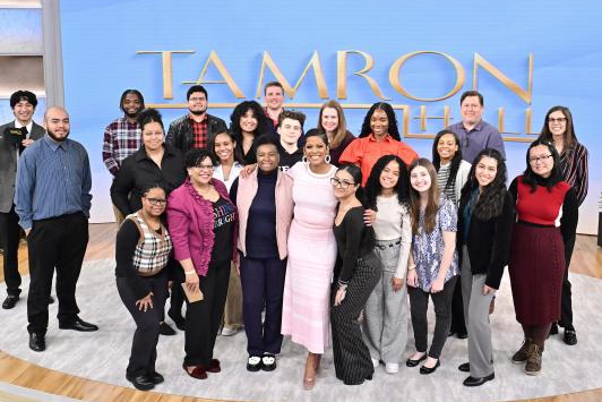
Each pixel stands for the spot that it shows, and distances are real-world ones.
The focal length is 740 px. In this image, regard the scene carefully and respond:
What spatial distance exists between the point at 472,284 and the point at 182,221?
1.61m

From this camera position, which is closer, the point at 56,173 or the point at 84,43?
the point at 56,173

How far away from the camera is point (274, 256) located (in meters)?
4.17

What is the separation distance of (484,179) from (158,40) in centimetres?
517

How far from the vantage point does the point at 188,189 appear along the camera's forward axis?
3.93m

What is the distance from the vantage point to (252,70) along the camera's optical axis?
26.6 feet

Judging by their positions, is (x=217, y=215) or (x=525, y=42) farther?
(x=525, y=42)

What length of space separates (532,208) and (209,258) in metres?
1.80

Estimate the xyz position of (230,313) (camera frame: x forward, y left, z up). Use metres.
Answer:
(4.98, 0.48, -0.76)

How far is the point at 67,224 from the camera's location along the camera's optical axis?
4.67m

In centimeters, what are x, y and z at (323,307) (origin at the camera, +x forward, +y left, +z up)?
(407, -12, -59)

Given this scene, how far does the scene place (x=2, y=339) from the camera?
4.83 meters

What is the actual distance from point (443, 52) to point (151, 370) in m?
5.15

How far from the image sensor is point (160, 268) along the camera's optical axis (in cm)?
393

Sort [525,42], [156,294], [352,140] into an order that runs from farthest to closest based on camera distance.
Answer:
[525,42]
[352,140]
[156,294]

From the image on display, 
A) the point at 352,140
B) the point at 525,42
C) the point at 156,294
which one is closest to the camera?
the point at 156,294

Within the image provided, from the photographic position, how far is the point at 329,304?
413 cm

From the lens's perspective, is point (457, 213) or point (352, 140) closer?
point (457, 213)

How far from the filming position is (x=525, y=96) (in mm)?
7832

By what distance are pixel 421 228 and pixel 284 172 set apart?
83 centimetres

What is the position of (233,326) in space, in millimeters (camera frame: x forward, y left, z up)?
(4977, 454, -847)

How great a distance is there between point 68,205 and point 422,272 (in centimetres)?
222

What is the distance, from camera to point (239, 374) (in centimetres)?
426
